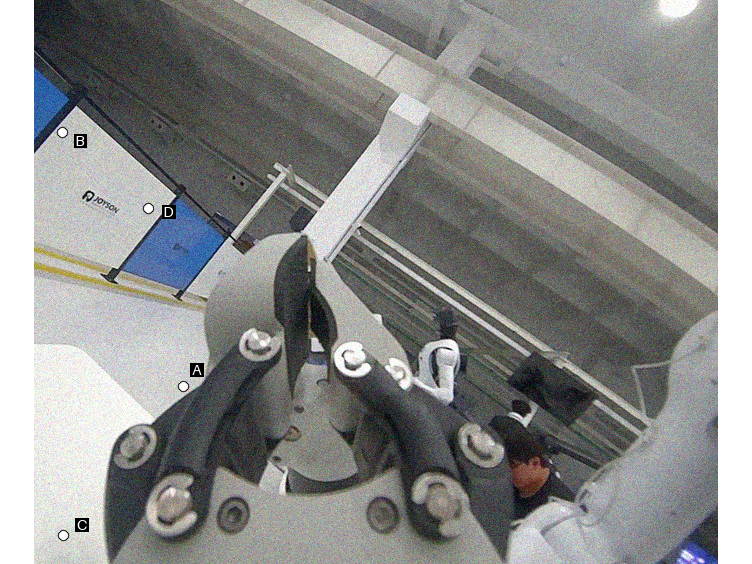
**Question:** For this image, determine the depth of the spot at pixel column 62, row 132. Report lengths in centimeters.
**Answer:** 182

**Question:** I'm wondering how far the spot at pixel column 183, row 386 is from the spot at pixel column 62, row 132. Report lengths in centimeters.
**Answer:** 184

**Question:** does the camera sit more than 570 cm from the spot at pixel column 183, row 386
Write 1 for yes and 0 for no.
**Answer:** 0

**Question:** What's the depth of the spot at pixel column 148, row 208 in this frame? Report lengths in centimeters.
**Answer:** 298

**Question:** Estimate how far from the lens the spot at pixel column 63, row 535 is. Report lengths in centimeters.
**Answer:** 28

